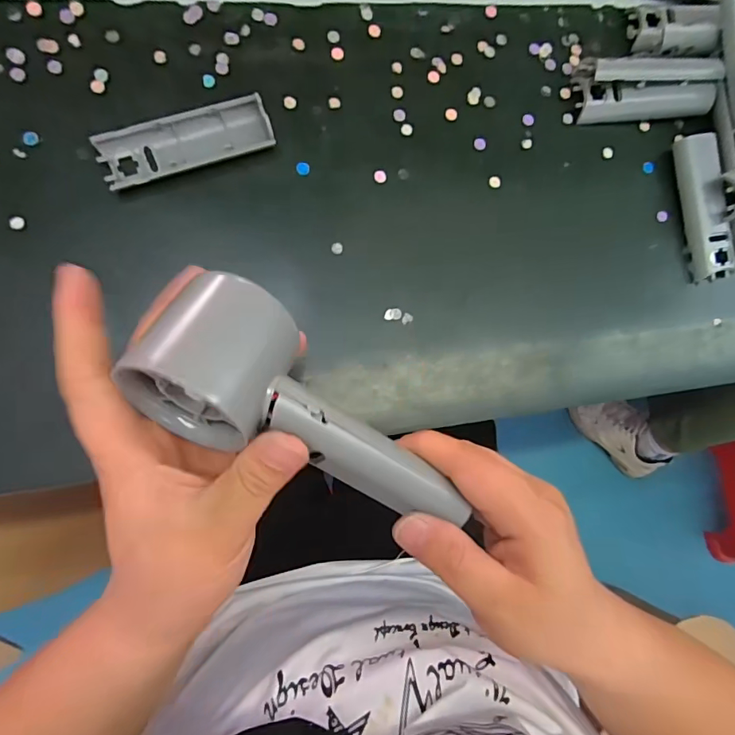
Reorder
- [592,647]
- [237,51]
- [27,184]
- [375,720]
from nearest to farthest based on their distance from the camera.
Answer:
[592,647] → [375,720] → [27,184] → [237,51]

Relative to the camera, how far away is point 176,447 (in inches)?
8.48

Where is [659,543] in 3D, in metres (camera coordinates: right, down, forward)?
(0.800, 0.484, 1.225)

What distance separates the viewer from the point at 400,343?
31.9 cm

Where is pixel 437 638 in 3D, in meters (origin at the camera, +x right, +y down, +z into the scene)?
(0.051, 0.197, 0.327)

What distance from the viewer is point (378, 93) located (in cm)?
34.6

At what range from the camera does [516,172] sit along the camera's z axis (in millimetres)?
351

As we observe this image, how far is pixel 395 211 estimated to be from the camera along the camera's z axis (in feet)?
1.095

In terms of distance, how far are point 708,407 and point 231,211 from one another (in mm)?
901

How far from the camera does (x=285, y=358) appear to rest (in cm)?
20.6

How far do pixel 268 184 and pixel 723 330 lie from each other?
350 millimetres

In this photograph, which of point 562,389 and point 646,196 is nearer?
point 562,389

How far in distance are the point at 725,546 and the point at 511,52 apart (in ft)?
4.215

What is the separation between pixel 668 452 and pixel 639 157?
87.2 centimetres

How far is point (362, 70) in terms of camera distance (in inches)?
13.63

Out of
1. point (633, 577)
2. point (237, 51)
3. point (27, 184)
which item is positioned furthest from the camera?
point (633, 577)

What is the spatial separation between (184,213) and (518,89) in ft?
0.836

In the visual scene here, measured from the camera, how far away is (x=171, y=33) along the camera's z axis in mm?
334

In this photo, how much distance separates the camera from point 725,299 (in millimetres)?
354

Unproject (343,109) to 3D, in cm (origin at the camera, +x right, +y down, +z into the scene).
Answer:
(-1.6, -17.5, 34.1)

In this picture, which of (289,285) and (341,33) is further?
(341,33)

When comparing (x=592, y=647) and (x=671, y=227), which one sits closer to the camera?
(x=592, y=647)

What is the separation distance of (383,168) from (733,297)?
0.283 metres
